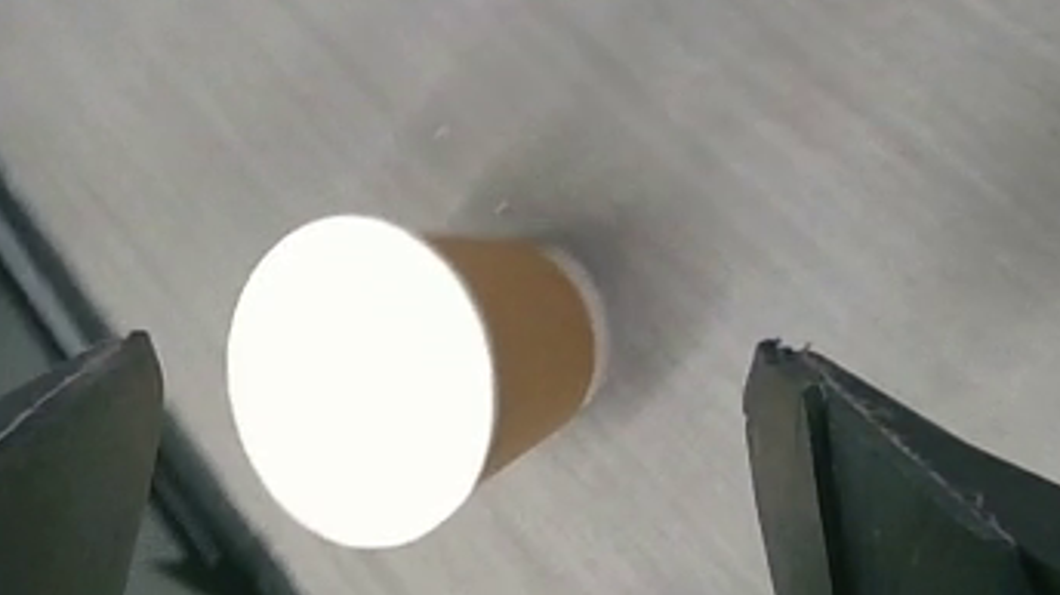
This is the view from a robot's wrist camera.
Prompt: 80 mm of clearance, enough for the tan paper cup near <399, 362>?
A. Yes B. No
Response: B.

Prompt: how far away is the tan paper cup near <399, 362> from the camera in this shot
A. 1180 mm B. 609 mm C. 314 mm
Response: C.

